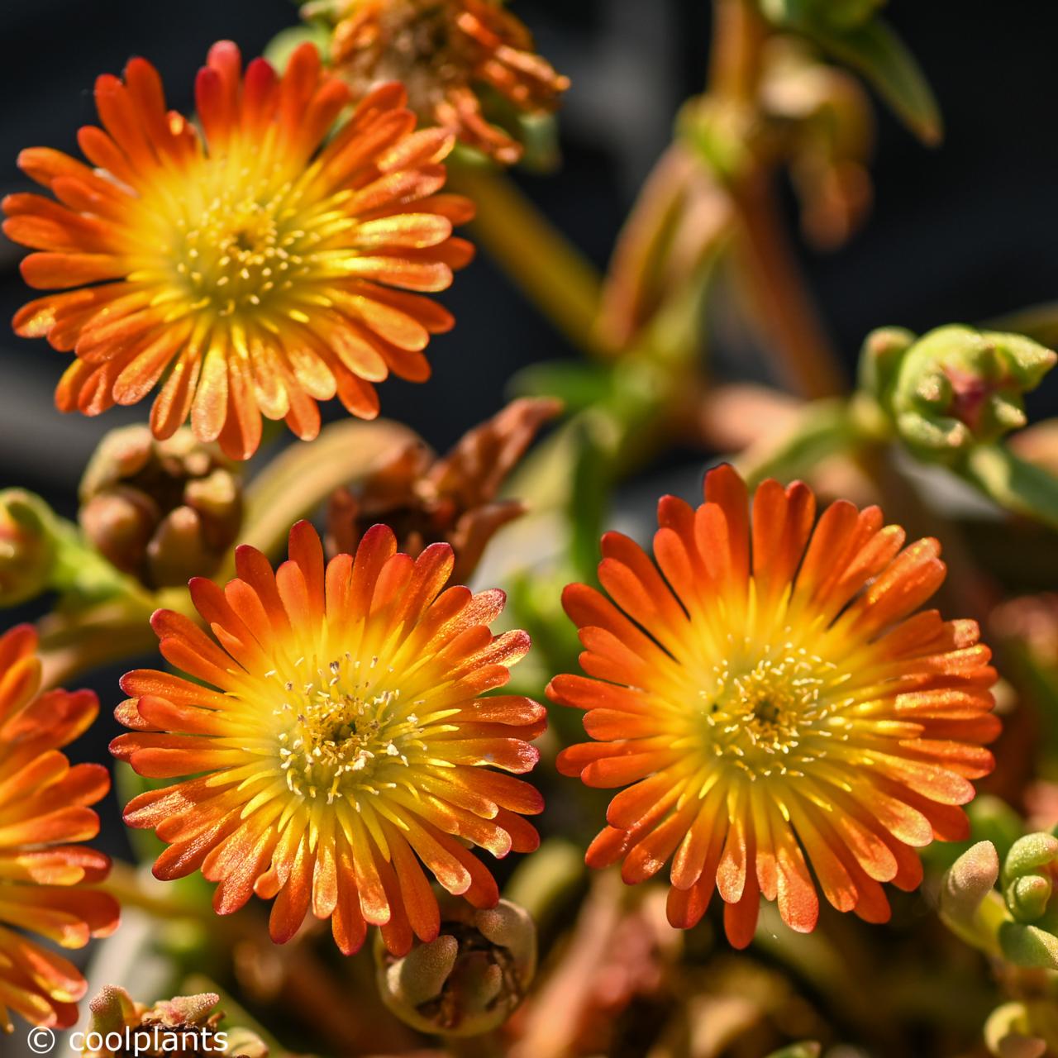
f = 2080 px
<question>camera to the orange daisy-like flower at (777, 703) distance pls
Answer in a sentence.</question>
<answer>The camera is separated from the orange daisy-like flower at (777, 703) by 17.3 cm.</answer>
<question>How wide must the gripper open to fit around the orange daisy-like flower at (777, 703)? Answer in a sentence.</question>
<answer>The width of the orange daisy-like flower at (777, 703) is 3.7 cm.</answer>
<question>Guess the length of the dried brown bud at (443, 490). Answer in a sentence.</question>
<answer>The estimated length of the dried brown bud at (443, 490) is 2.4 cm.</answer>
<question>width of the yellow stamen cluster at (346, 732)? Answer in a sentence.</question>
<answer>Edge to edge, the yellow stamen cluster at (346, 732) spans 1.3 cm.</answer>
